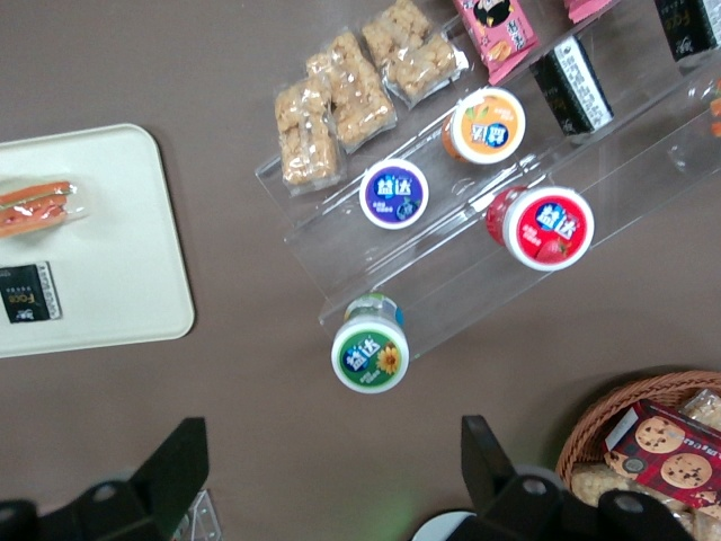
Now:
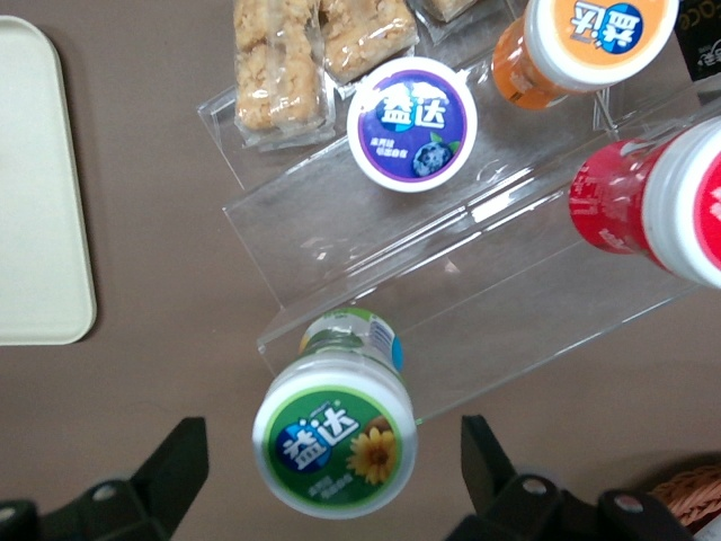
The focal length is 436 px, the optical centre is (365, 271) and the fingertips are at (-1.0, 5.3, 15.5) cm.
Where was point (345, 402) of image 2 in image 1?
[373, 336]
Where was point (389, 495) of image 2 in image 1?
[397, 378]
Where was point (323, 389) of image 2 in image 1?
[362, 331]
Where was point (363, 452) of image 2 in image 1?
[383, 359]
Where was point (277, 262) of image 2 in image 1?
[321, 269]
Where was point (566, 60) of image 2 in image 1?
[471, 153]
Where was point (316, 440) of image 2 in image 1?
[361, 355]
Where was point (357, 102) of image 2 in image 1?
[363, 183]
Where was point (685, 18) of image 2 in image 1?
[551, 104]
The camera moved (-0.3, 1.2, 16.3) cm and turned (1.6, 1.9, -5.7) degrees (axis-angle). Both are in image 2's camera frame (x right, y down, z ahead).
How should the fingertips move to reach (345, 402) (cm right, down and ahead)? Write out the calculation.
Same point in image 1: (373, 336)
Lens distortion: small
With the camera's turn undone = (373, 336) rotated by (-1.6, -1.9, 5.7) degrees = (351, 348)
Parallax in y = 348 − 402 = -54 px
Pixels from centre = 348 − 271 = 77 px
Depth = (focal length × move down − pixels from centre × move ahead) / parallax = (436 × 1.2 − 77 × 16.3) / (-54) = (523.2 − 1255.1) / (-54) = -731.9 / (-54) = 13.6 cm
Right of the camera = (x − centre x) × depth / focal length = (345 − 365) × 13.6 / 436 = -0.6 cm
Down from the camera = (y − centre y) × depth / focal length = (402 − 271) × 13.6 / 436 = 4.1 cm
Offset = (right, down, depth) − fingertips = (-0.6, 4.1, 13.6) − (-1.0, 5.3, 15.5) = (0.4, -1.2, -1.9) cm
If I closed now, would that point be between the fingertips? maybe
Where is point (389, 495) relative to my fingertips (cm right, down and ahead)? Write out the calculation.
Same point in image 1: (397, 378)
Lens distortion: small
With the camera's turn undone = (397, 378) rotated by (-1.6, -1.9, 5.7) degrees = (371, 393)
Parallax in y = 393 − 495 = -102 px
Pixels from centre = 393 − 271 = 122 px
Depth = (focal length × move down − pixels from centre × move ahead) / parallax = (436 × 1.2 − 122 × 16.3) / (-102) = (523.2 − 1988.6) / (-102) = -1465.4 / (-102) = 14.4 cm
Right of the camera = (x − centre x) × depth / focal length = (389 − 365) × 14.4 / 436 = 0.8 cm
Down from the camera = (y − centre y) × depth / focal length = (495 − 271) × 14.4 / 436 = 7.4 cm
Offset = (right, down, depth) − fingertips = (0.8, 7.4, 14.4) − (-1.0, 5.3, 15.5) = (1.8, 2.1, -1.1) cm
If I closed now, would that point be between the fingertips? no
